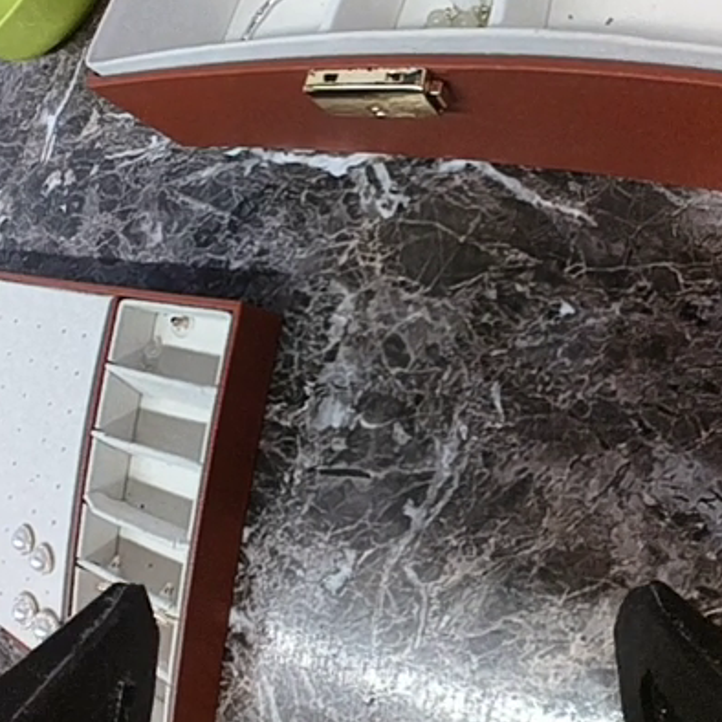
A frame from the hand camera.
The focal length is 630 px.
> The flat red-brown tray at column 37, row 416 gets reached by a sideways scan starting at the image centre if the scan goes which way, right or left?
Left.
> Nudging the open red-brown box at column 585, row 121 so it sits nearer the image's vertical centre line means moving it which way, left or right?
Left.
